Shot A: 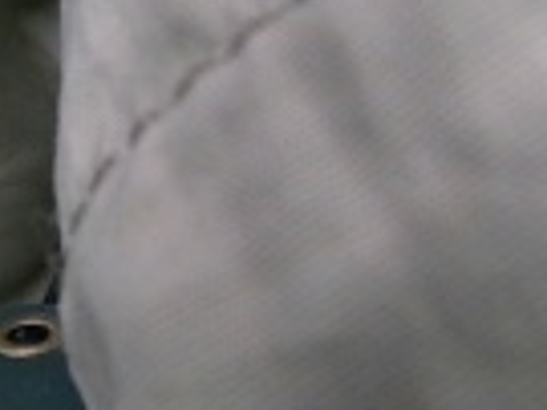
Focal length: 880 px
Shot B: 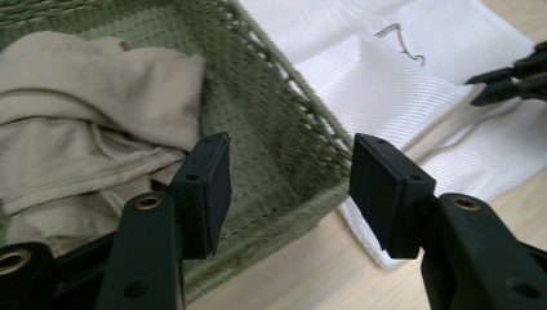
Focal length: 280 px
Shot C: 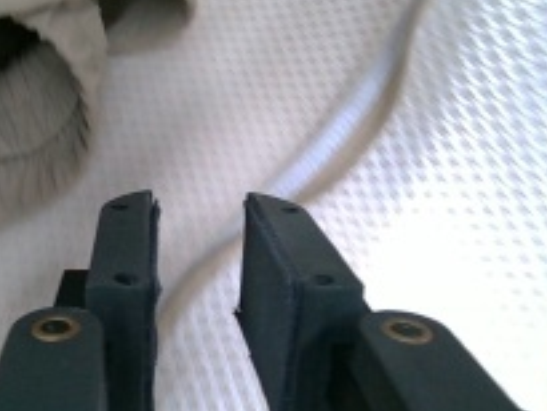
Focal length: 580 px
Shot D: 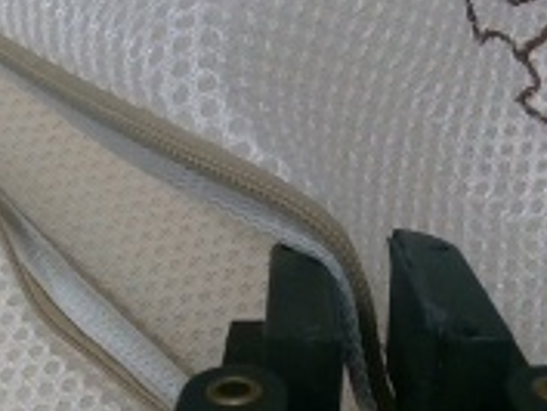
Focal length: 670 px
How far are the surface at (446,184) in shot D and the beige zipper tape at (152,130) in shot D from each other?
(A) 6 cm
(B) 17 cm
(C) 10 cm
A
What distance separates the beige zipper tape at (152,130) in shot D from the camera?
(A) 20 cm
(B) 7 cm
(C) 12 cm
C
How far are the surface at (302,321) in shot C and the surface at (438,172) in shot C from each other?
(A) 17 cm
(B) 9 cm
B
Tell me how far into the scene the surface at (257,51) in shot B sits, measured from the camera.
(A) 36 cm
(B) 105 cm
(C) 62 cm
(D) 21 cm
D
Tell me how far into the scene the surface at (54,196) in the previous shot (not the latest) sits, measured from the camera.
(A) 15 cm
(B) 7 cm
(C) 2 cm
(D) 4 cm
A
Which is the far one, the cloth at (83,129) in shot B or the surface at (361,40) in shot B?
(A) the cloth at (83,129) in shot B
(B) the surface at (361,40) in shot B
B
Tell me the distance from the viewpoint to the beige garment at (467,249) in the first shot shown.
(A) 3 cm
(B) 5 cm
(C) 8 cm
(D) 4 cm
B
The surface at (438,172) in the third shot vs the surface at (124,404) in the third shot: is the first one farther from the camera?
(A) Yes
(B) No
A
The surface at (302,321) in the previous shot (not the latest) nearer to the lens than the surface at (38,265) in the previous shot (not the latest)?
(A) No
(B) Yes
B
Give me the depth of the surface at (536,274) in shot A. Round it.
5 cm
